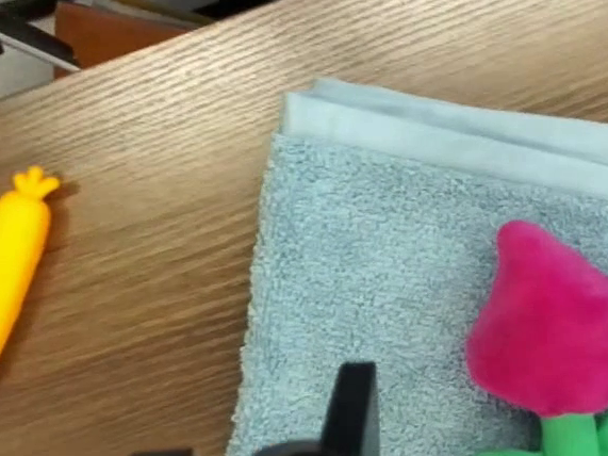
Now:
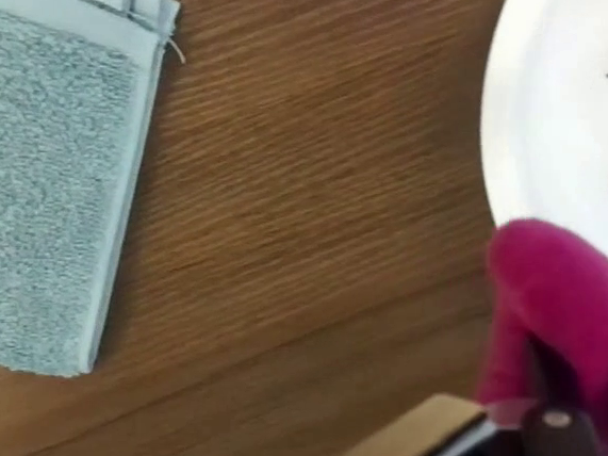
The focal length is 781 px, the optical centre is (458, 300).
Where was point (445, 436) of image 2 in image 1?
on the gripper
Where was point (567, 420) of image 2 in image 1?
on the gripper
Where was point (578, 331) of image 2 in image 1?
moved
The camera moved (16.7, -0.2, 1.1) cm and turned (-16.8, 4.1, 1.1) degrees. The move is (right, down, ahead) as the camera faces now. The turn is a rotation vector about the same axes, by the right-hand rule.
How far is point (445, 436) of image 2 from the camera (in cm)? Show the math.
Match in image 1: it moves with the camera, so can't triangulate
Estimated depth ≈ 11.6 cm
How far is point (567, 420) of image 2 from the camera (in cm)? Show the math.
Match in image 1: it moves with the camera, so can't triangulate
Estimated depth ≈ 13.0 cm
